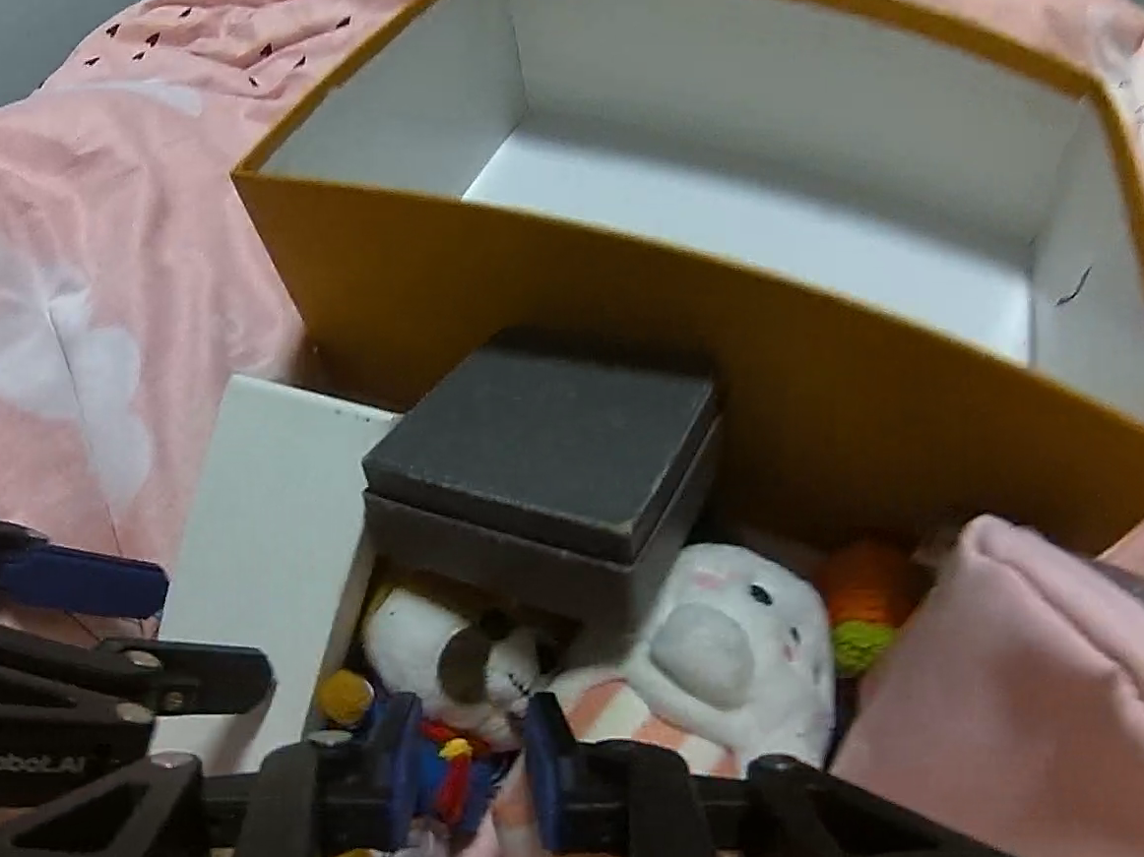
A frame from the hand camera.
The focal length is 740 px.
distance camera to the black box - 0.17 m
the black box est. width - 0.08 m
the pink pouch seen at (1061,701) → the small dog plush seen at (451,661) length - 0.15 m
nearer to lens (the small dog plush seen at (451,661) / the bunny plush seen at (727,651)) - The bunny plush
